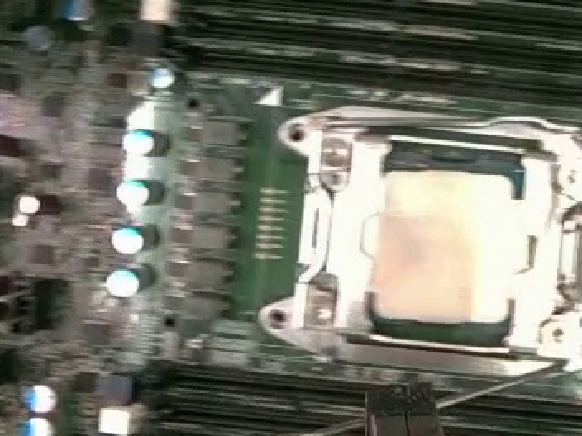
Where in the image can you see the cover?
(564, 238)

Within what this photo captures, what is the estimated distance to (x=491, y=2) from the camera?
0.613 feet

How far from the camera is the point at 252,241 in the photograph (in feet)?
0.66

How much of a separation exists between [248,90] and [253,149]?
0.02 meters

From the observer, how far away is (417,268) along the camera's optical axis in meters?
0.19

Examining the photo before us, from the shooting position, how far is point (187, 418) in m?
0.20

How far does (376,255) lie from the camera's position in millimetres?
189

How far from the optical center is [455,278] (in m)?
0.19

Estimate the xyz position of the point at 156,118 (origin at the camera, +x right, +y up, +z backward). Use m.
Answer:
(-0.040, 0.030, -0.201)

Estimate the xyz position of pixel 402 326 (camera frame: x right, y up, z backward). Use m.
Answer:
(0.033, -0.031, -0.193)

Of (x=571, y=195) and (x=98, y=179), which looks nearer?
(x=571, y=195)

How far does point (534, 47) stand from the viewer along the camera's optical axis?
0.19m

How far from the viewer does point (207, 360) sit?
203 mm

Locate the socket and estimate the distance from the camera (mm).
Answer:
[318, 256], 193 mm

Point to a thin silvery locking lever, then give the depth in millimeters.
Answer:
(415, 393), 151 millimeters

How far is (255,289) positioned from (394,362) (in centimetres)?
4.6

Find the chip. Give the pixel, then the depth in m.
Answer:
(435, 251), 0.186 m

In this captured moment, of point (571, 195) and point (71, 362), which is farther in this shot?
point (71, 362)

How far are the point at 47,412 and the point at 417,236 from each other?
118mm

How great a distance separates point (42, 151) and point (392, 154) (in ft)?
0.35
